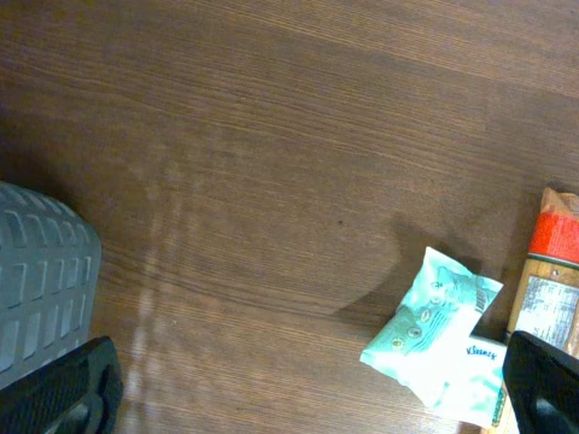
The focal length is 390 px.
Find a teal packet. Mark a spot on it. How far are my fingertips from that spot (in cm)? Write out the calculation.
Where the fingertips would meet: at (311, 356), depth ≈ 9.5 cm
Teal packet: at (416, 349), depth ≈ 33.6 cm
Ahead = object depth - fingertip depth = 33.6 - 9.5 = 24.1 cm
Right of the fingertips ≈ 8.8 cm
Down from the fingertips ≈ 7.9 cm
Straight-line distance = √(ahead² + right² + down²) = √(24.1² + 8.8² + 7.9²) = 26.8 cm
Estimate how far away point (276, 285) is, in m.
0.372
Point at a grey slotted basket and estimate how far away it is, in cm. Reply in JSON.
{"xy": [15, 248], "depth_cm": 22.5}
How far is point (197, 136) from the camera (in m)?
0.377
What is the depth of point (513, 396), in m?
0.090
